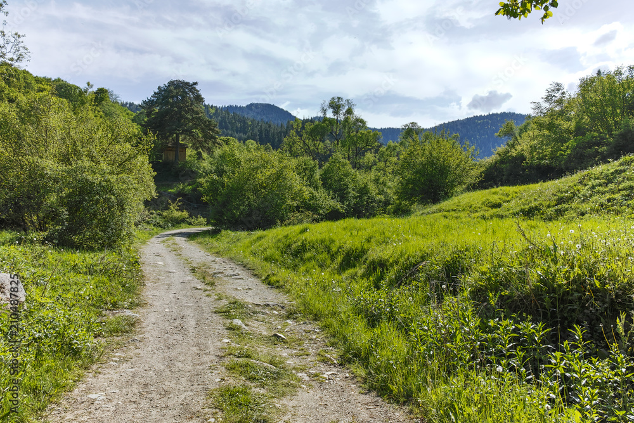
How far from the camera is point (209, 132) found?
50.8 meters

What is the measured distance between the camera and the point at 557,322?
4184mm

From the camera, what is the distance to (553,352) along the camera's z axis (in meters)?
3.76

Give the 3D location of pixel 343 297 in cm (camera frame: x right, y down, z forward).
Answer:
(70, 222, 735)

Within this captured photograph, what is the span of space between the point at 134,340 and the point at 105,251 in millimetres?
7460

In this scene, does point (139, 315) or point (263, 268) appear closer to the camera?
point (139, 315)

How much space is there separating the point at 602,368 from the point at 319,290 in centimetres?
594

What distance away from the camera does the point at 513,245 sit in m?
5.87

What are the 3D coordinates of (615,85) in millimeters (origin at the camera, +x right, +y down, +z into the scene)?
(33505, -14100, 31797)

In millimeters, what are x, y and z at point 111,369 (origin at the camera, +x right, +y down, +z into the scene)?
(-3137, 2407, 4316)

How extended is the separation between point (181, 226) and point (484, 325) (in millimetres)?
42385

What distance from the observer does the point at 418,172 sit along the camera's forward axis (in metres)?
31.2

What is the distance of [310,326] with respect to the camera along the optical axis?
647 cm

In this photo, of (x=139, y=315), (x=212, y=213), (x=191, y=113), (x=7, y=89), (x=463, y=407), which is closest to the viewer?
(x=463, y=407)

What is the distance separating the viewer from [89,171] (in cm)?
1273

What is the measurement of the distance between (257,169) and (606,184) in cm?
2322

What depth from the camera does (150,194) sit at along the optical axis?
2209 cm

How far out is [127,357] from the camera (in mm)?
4699

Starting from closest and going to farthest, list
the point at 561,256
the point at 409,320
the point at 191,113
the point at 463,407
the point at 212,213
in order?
the point at 463,407
the point at 561,256
the point at 409,320
the point at 212,213
the point at 191,113

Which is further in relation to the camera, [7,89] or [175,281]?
[7,89]

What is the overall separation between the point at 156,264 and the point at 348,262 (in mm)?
8885

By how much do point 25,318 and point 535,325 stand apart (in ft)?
25.5

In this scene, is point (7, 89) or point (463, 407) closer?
point (463, 407)
